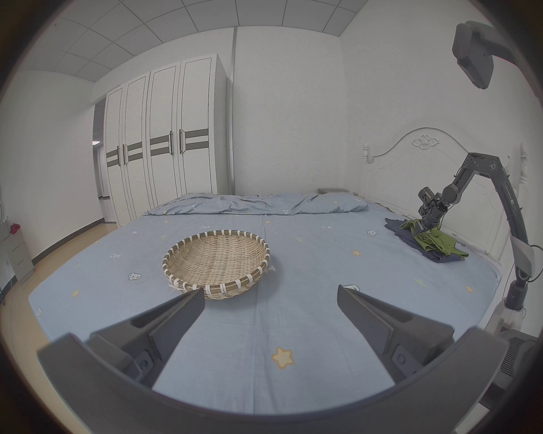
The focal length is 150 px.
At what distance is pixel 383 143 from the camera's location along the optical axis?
1.037m

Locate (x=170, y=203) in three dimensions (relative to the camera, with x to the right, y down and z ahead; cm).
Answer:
(-79.6, -10.8, 101.7)

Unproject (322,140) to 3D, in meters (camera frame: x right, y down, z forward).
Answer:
(0.677, -1.015, 1.756)

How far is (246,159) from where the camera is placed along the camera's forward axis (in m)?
1.795

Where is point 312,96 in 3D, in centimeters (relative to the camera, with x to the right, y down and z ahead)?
(54.2, -158.4, 154.2)

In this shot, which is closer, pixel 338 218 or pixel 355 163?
pixel 338 218

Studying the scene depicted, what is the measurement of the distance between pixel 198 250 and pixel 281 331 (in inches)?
13.95

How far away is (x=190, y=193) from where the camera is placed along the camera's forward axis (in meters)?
1.330

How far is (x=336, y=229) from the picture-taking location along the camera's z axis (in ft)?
2.235

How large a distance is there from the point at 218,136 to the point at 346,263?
1557mm

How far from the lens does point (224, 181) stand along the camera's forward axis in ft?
5.512

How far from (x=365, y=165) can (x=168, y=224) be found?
1797 millimetres

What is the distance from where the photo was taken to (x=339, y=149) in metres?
1.800

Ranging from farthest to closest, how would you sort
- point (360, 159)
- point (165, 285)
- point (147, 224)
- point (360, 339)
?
point (360, 159) > point (147, 224) > point (165, 285) > point (360, 339)

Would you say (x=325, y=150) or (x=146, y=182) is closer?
(x=146, y=182)

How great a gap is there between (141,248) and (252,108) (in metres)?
1.883

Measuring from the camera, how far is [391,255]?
0.447 meters

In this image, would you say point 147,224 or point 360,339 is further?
point 147,224

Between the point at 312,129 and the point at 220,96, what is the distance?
1.182m

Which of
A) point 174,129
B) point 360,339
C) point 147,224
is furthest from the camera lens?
point 174,129

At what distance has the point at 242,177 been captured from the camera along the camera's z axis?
186.6cm

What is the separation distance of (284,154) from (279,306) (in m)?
1.820

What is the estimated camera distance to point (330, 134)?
1.727 meters
